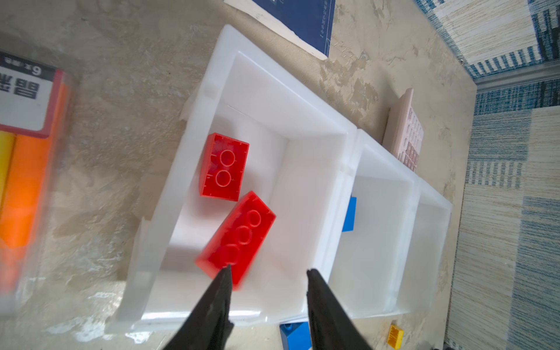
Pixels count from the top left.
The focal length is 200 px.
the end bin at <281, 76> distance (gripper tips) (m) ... 0.11
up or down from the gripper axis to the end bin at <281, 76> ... up
